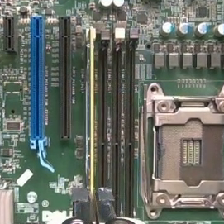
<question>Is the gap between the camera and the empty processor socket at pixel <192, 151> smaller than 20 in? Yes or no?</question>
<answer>Yes</answer>
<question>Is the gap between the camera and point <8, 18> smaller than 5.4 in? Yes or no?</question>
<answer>No</answer>
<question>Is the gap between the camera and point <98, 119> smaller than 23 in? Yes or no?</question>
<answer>Yes</answer>
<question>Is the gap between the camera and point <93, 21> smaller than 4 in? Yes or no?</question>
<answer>No</answer>
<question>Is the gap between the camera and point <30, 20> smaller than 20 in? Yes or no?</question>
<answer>Yes</answer>
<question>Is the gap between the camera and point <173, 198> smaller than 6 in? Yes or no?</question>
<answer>No</answer>
